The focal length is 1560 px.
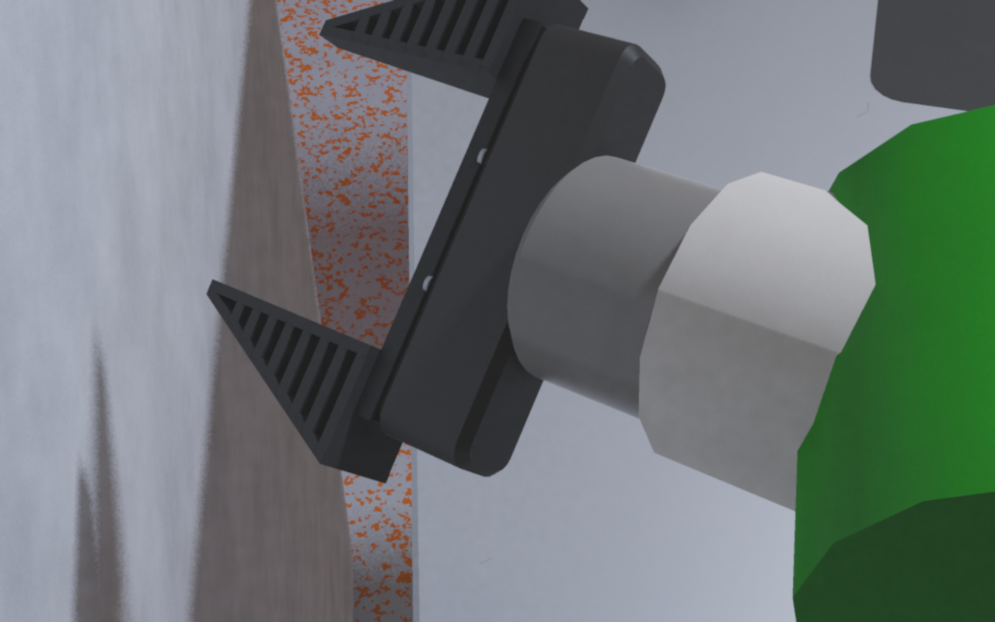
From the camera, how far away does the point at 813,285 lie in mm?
310

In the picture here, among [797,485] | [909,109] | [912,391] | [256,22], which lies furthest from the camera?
[256,22]

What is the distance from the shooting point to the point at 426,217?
1.895 ft

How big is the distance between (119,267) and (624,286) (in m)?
0.232

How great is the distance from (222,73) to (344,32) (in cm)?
35.9

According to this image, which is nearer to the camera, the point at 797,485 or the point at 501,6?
the point at 797,485

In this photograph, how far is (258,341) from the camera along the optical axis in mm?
403

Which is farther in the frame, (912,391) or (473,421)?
(473,421)

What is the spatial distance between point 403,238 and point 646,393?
4.923 ft

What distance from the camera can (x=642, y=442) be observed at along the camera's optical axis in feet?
1.665

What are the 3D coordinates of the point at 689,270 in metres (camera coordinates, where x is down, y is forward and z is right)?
(-0.008, 0.323, 0.040)

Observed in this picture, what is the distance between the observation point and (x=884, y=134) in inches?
23.88

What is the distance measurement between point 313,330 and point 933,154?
15.9 cm

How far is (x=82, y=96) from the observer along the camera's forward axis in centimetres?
46.9

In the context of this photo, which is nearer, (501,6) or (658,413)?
(658,413)

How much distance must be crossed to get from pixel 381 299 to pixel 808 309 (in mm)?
1461

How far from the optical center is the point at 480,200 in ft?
1.239

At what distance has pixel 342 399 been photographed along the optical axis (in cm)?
37.9

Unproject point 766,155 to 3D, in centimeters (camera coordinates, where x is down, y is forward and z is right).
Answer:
(-5.9, 59.9, 10.3)

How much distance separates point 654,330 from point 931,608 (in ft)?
0.261

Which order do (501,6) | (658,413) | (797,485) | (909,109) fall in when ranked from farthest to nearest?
(909,109)
(501,6)
(658,413)
(797,485)

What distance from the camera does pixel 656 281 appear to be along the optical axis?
33.2 centimetres

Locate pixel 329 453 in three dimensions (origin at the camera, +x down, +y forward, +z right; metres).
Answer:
(0.035, 0.379, -0.041)
